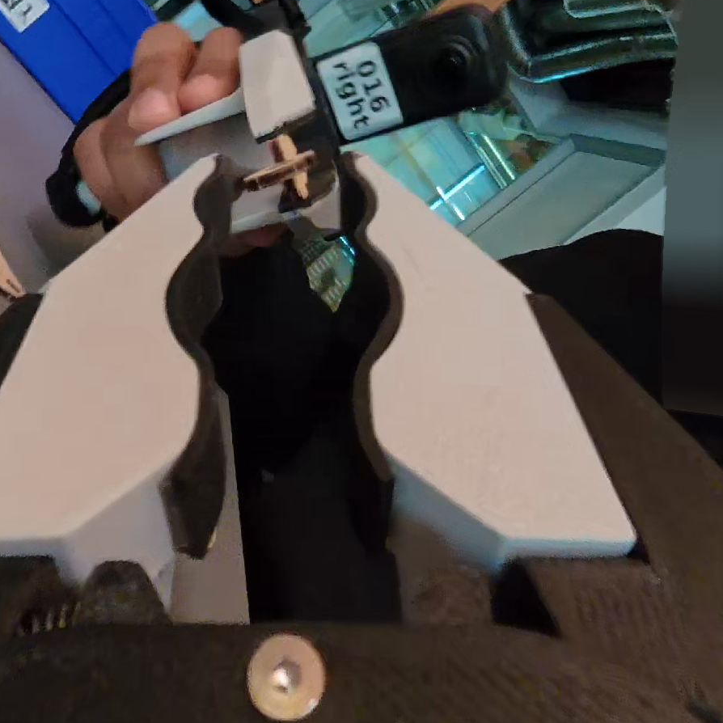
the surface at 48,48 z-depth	43.9 cm
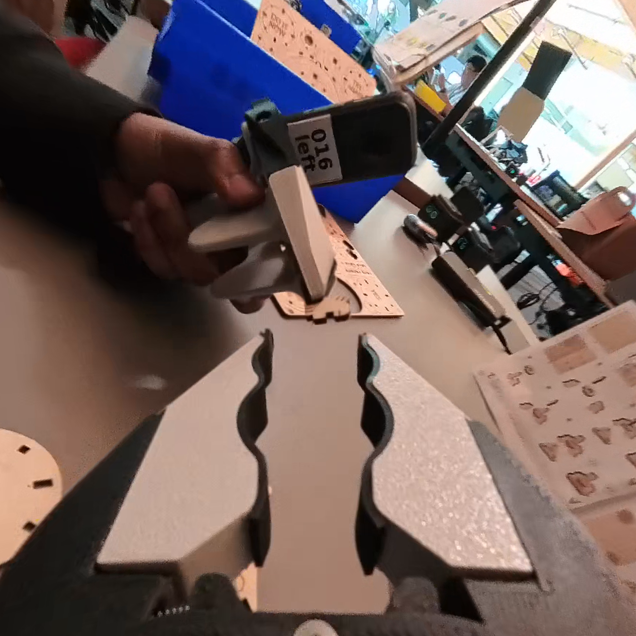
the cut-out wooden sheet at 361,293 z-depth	42.2 cm
